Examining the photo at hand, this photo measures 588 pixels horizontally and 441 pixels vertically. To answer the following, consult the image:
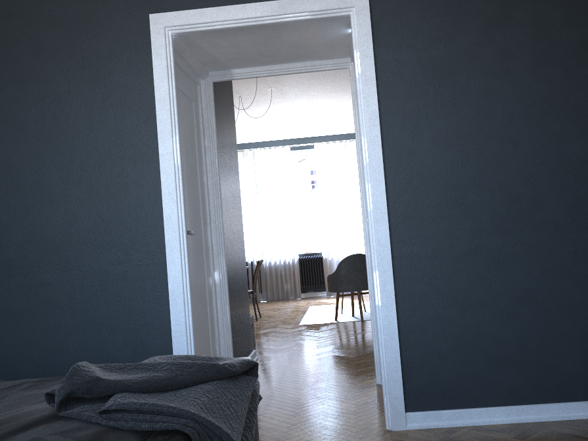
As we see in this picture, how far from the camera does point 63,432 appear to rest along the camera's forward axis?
1.32 meters

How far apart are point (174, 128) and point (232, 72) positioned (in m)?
1.10

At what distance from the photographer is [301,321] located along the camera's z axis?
7.37 meters

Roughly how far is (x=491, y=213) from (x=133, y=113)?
1.97 m

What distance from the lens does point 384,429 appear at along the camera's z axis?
2982 mm

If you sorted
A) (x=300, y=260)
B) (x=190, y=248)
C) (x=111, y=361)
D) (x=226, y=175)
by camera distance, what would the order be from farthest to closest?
(x=300, y=260) → (x=226, y=175) → (x=190, y=248) → (x=111, y=361)

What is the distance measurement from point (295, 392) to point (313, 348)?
1550 mm

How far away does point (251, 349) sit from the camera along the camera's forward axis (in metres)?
5.11

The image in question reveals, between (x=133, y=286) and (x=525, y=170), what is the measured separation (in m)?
2.14

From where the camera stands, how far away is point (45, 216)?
3.19 metres

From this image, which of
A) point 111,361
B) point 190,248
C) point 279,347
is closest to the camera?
point 111,361

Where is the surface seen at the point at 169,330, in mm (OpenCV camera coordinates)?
(-660, 580, 3105)

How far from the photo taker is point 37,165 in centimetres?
320

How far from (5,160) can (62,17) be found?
0.84 meters

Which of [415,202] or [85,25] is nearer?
[415,202]

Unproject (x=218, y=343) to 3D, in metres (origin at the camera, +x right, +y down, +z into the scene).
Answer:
(-0.51, 0.83, 3.94)

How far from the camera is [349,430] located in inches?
119

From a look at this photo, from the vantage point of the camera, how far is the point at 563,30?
2.96 meters

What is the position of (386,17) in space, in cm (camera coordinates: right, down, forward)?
(49, -107, 305)

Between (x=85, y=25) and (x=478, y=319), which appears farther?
(x=85, y=25)

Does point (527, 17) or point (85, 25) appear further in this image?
point (85, 25)

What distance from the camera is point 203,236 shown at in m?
3.86

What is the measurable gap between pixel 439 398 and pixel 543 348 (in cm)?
59
